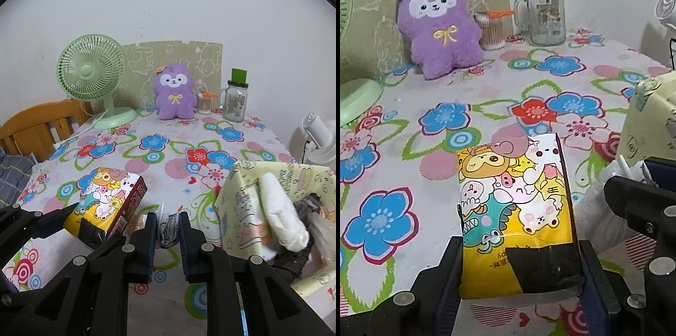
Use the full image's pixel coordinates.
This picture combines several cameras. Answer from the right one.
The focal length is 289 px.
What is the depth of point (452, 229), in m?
0.247
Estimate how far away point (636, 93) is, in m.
0.202
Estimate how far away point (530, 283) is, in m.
0.097
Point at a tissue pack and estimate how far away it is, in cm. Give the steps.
Pixel: (514, 209)
Opposite edges: (461, 223), (572, 209)
Span in pixels = √((572 - 461)² + (223 - 209)²) = 112 px
True span ≈ 4.4 cm
Distance = focal length · true span / span in pixels = 289 · 4.4 / 112 = 11.4 cm
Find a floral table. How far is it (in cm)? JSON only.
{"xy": [383, 124], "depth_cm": 39.9}
